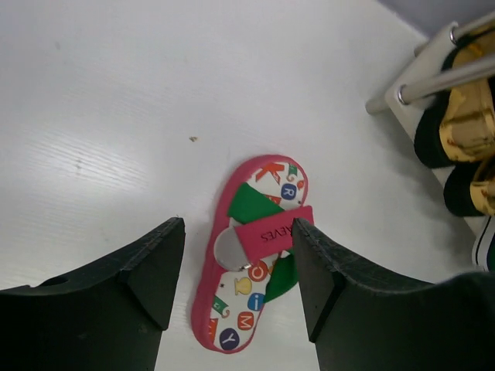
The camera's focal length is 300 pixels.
Compute the lateral displacement of the green strap near (250,206) from the center of the fingertips.
Should be 0.7 centimeters to the right.
What's the approach distance from the fingertips to the green strap near (250,206)?
Looks like 12.9 centimeters.
right shift needed to reach the flip-flop near (264,195)? Return a boolean.
True
Determine if the end effector, advanced 30 centimeters along its pointing direction, would still be short of the flip-flop near (264,195). Return a boolean.
False
